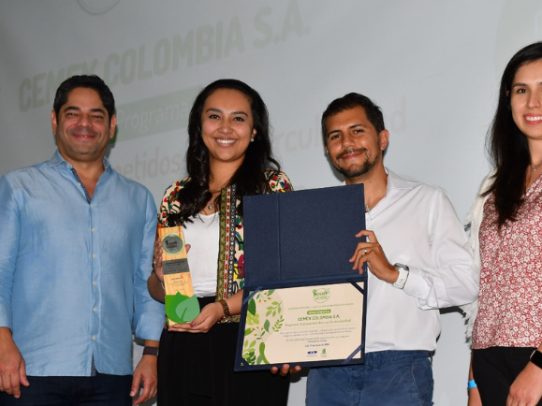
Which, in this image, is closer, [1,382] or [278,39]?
[1,382]

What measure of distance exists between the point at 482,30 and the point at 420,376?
142cm

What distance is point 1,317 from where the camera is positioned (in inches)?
94.9

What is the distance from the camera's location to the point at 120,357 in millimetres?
2557

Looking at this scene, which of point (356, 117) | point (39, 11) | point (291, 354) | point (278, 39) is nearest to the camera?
point (291, 354)

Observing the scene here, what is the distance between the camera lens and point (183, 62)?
146 inches

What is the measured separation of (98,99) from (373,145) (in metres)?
1.12

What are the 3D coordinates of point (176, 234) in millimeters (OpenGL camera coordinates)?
(-298, -99, -2206)

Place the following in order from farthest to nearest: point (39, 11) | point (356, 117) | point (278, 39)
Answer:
point (39, 11) > point (278, 39) > point (356, 117)

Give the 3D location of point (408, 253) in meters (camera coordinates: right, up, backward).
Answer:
(0.45, -0.17, -2.25)

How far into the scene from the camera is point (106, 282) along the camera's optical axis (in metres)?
2.59

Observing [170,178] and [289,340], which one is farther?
[170,178]

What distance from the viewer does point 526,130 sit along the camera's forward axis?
2.11m

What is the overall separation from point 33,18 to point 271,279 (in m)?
3.00

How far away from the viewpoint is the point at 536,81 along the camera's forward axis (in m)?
2.10

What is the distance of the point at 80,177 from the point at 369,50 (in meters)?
1.33

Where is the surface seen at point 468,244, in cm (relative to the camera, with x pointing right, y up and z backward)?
(64, -14, -225)

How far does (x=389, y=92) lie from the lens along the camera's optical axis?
295 centimetres

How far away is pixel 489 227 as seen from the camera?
7.08ft

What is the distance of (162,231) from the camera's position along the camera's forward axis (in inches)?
87.5

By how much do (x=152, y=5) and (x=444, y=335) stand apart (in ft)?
7.85

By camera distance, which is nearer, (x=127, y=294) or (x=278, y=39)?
(x=127, y=294)

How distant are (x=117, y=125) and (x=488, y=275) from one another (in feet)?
7.94
